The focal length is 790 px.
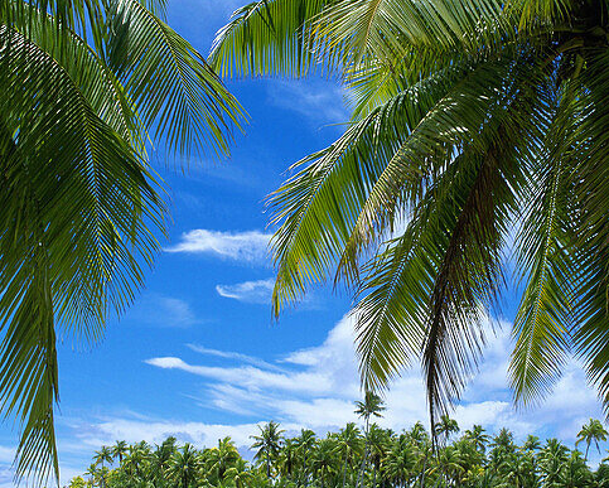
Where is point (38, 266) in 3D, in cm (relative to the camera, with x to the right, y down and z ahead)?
(-166, 15, 506)

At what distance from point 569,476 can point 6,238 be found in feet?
218

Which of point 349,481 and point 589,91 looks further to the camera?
point 349,481

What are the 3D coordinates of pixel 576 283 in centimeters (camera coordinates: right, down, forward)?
(246, 36, 697)

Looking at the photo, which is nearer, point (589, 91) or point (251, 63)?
point (589, 91)

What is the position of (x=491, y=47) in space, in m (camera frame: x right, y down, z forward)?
(1.47, -1.53, 6.16)

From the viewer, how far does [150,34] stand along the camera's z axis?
5.54m

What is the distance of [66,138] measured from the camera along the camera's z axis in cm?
505

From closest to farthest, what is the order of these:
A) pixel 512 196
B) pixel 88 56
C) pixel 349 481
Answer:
1. pixel 88 56
2. pixel 512 196
3. pixel 349 481

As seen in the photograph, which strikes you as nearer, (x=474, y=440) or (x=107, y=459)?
(x=474, y=440)

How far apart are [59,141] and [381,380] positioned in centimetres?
318

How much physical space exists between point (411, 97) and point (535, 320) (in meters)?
2.46

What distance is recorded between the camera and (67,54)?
17.7ft

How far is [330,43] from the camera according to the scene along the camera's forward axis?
4.90m

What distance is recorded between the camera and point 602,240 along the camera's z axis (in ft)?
18.4

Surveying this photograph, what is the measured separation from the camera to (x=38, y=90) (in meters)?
5.08

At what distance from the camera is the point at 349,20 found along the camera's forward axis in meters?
4.54

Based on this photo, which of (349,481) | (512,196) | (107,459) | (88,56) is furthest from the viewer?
(107,459)

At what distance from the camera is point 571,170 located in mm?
6222

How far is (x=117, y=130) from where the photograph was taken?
232 inches

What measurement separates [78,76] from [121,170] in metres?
0.71

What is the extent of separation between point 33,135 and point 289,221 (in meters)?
2.37

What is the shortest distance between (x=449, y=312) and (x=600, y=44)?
2423mm
